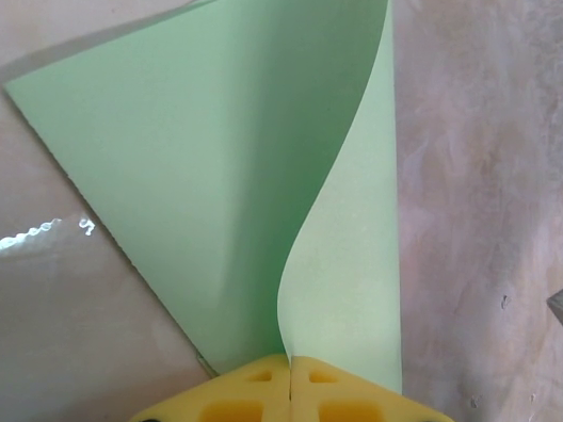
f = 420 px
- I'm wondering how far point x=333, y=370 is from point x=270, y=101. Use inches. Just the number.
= 2.4
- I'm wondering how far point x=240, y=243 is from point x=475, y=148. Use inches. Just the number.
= 5.5
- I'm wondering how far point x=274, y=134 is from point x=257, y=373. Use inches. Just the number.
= 2.1
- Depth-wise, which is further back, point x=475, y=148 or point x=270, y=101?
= point x=475, y=148
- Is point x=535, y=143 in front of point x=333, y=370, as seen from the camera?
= no
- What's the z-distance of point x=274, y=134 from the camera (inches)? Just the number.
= 3.9
